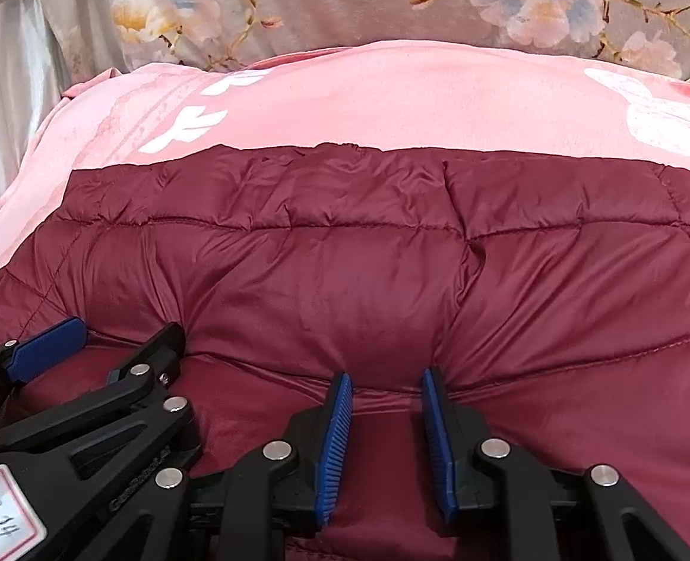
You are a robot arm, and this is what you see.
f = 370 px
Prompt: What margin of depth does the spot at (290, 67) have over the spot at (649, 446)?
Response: 41.3 cm.

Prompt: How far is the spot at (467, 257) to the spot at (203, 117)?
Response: 43.2 cm.

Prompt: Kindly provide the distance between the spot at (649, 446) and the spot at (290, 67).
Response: 58.1 cm.

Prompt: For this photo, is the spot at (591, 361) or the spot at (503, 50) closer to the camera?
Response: The spot at (591, 361).

